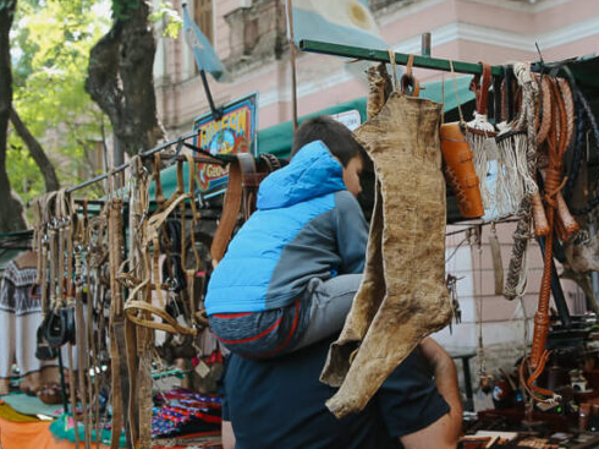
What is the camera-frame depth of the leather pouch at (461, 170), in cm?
240.2
